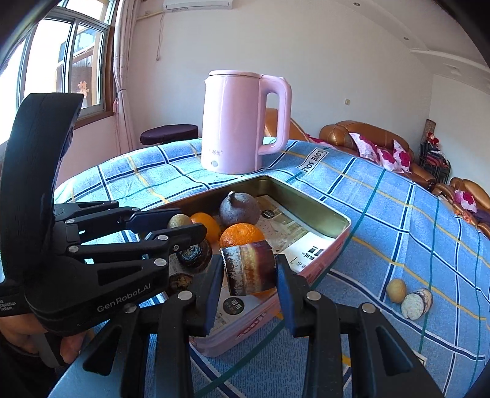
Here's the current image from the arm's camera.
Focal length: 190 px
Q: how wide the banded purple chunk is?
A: 3.0 centimeters
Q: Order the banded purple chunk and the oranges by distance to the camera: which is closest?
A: The banded purple chunk
